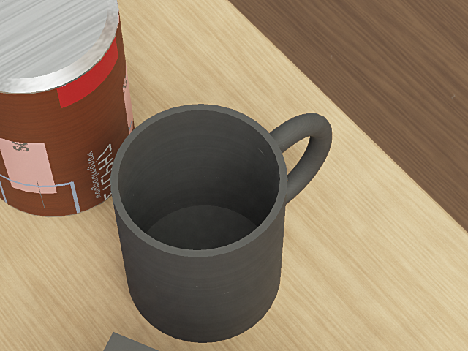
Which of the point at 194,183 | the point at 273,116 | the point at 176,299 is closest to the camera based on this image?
the point at 176,299

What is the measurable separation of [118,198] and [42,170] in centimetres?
6.4

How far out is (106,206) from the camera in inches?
22.73

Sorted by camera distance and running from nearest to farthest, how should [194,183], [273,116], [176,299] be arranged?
1. [176,299]
2. [194,183]
3. [273,116]

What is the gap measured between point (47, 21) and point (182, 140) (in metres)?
0.076

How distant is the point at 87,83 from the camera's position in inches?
19.43

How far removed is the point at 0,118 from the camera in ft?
1.643

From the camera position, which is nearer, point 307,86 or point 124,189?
point 124,189

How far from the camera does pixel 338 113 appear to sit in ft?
1.979

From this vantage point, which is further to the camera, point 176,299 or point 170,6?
point 170,6

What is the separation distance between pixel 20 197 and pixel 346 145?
6.16 inches

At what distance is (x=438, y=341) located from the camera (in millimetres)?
543

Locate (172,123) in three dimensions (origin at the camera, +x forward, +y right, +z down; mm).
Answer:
(509, -25, -21)

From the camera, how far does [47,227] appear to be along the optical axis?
572 millimetres

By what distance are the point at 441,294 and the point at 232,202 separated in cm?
10.2

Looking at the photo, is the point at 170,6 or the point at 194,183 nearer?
the point at 194,183

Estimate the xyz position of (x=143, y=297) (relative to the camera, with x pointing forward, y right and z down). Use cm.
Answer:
(52.7, -3.8, 5.2)

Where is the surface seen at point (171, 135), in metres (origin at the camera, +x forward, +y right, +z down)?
(0.516, -0.026, -0.017)

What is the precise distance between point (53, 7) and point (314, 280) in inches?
6.66

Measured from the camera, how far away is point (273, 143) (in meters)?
0.495

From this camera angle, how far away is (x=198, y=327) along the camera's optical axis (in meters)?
0.528

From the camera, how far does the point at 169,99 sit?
0.607 metres
